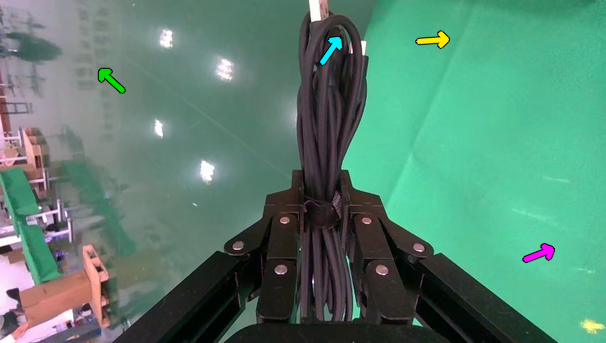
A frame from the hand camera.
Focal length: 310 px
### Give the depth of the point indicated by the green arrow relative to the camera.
90.5 centimetres.

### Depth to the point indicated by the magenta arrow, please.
30.8 centimetres.

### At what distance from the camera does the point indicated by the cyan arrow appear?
13.6 centimetres.

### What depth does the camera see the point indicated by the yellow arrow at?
32.8 centimetres.

